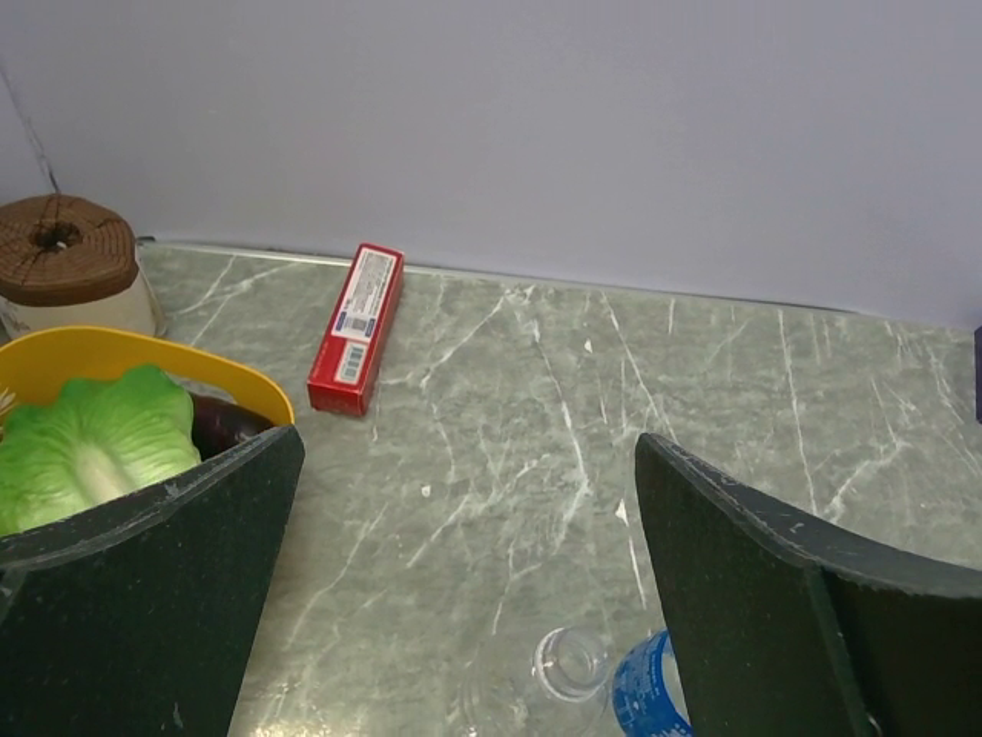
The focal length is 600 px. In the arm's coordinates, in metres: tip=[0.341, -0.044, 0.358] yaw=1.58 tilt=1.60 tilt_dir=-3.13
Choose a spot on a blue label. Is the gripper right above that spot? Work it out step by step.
Blue label: at (646, 713)
Going straight down, the gripper lands at: (378, 724)
Offset right in the image ≈ 0.138 m
Offset up in the image ≈ -0.010 m
Image right, in the arm's axes = (cos(yaw), sin(yaw)) = (cos(1.58), sin(1.58)) = (-0.009, 1.000)
Image up, in the arm's axes = (-sin(yaw), cos(yaw)) = (-1.000, -0.009)
Move = offset right * image right + offset up * image up = 0.138 * (-0.009, 1.000) + (-0.010) * (-1.000, -0.009) = (0.009, 0.138) m
New position = tip + move = (0.341, -0.044) + (0.009, 0.138) = (0.350, 0.094) m
Distance to move = sqrt(0.009^2 + 0.138^2) = 0.138 m
Lined up (within 0.02 m)? 0.138 >= 0.02, so no
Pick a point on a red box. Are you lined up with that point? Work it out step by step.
Red box: at (349, 356)
Going straight down, the gripper lands at: (378, 724)
Offset right in the image ≈ -0.066 m
Offset up in the image ≈ 0.278 m
Image right, in the arm's axes = (cos(yaw), sin(yaw)) = (cos(1.58), sin(1.58)) = (-0.009, 1.000)
Image up, in the arm's axes = (-sin(yaw), cos(yaw)) = (-1.000, -0.009)
Move = offset right * image right + offset up * image up = -0.066 * (-0.009, 1.000) + 0.278 * (-1.000, -0.009) = (-0.277, -0.069) m
New position = tip + move = (0.341, -0.044) + (-0.277, -0.069) = (0.064, -0.113) m
Distance to move = sqrt((-0.277)^2 + (-0.069)^2) = 0.285 m
Lined up (within 0.02 m)? 0.285 >= 0.02, so no
